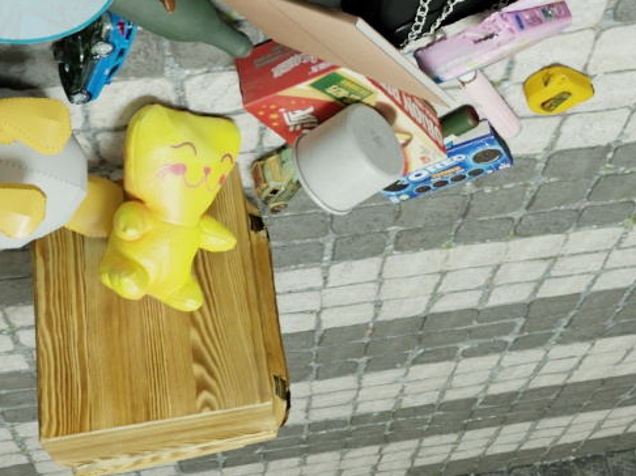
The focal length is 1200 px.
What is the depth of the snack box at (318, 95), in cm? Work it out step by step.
Edges: (236, 72), (444, 151)
Physical span ≈ 21.5 cm
Span in pixels = √((444 − 236)² + (151 − 72)²) = 222 px
Depth = focal length × physical span ÷ span in pixels = 1200 × 21.5 ÷ 222 = 116.2 cm
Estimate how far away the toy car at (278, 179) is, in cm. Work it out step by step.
Edges: (268, 152), (281, 210)
Physical span ≈ 6.3 cm
Span in pixels = √((281 − 268)² + (210 − 152)²) = 59 px
Depth = focal length × physical span ÷ span in pixels = 1200 × 6.3 ÷ 59 = 128.1 cm
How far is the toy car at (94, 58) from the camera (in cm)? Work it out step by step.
Edges: (58, 73), (137, 27)
Physical span ≈ 7.6 cm
Span in pixels = √((137 − 58)² + (73 − 27)²) = 91 px
Depth = focal length × physical span ÷ span in pixels = 1200 × 7.6 ÷ 91 = 100.2 cm
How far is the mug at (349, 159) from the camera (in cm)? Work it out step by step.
Edges: (302, 188), (393, 130)
Physical span ≈ 9.9 cm
Span in pixels = √((393 − 302)² + (188 − 130)²) = 108 px
Depth = focal length × physical span ÷ span in pixels = 1200 × 9.9 ÷ 108 = 110.0 cm
